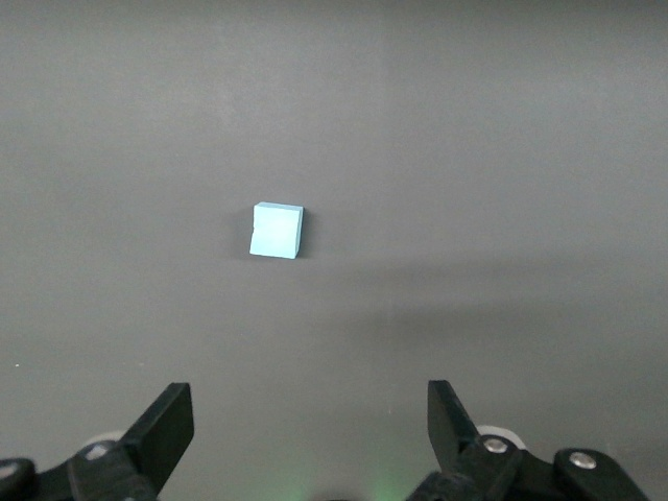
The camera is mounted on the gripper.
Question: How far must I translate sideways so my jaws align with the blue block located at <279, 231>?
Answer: Left 0.064m.

